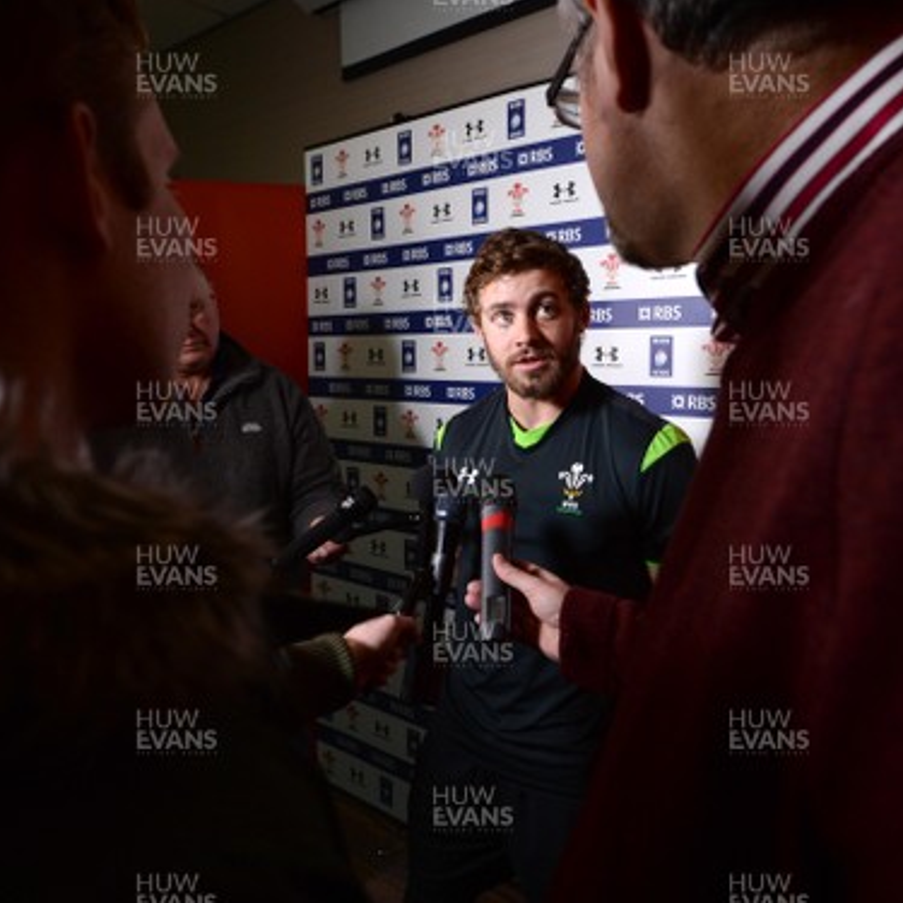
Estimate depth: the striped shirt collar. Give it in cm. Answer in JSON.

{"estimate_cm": 34.9}

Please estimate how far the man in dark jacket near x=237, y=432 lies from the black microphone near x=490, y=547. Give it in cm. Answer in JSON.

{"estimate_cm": 51.2}

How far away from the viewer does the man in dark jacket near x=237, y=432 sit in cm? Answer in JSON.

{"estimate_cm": 115.2}

